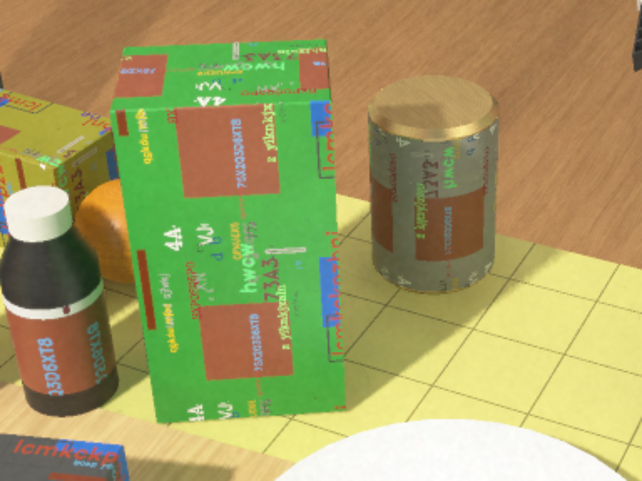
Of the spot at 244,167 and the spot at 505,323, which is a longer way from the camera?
the spot at 505,323

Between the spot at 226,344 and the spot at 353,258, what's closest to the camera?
the spot at 226,344

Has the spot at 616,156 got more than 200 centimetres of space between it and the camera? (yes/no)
yes

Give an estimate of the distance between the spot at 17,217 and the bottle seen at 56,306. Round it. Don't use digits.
five centimetres

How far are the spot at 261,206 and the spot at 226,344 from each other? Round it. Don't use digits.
eight centimetres

